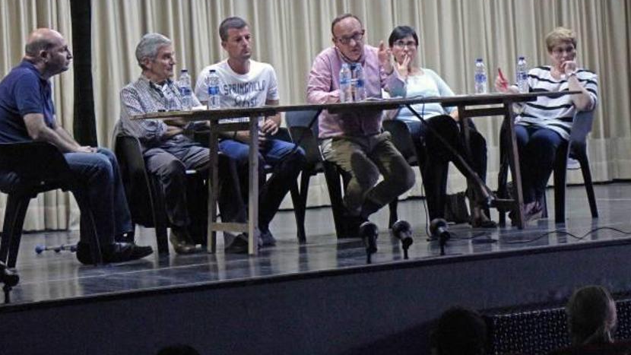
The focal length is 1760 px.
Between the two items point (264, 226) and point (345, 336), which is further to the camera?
point (264, 226)

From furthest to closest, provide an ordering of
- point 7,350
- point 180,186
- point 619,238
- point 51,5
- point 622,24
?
1. point 622,24
2. point 51,5
3. point 180,186
4. point 619,238
5. point 7,350

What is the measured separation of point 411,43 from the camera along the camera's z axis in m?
9.48

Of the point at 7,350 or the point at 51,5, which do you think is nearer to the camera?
the point at 7,350

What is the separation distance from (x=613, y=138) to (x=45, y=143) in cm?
894

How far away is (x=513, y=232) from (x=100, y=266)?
6.08 ft

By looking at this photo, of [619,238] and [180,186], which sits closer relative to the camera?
[619,238]

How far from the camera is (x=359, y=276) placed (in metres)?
5.94

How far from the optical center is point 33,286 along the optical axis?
20.1ft

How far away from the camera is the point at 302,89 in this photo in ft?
43.6

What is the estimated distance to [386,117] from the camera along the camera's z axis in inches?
360

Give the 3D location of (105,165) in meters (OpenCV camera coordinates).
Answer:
(-0.86, -0.05, 7.17)

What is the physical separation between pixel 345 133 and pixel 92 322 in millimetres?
3359

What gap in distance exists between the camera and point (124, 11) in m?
12.2

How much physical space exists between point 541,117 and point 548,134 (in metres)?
0.30

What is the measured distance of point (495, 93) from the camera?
26.7ft

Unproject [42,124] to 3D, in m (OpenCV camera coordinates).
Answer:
(-1.09, -0.21, 7.05)

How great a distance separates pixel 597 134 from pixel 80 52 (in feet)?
23.0

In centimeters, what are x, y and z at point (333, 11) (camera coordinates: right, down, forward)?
(14, -127, 1345)

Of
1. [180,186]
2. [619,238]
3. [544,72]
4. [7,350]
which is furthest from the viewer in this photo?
[544,72]

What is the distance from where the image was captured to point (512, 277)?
626cm

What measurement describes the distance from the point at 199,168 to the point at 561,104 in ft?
6.55

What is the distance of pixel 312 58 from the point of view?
13.3 metres
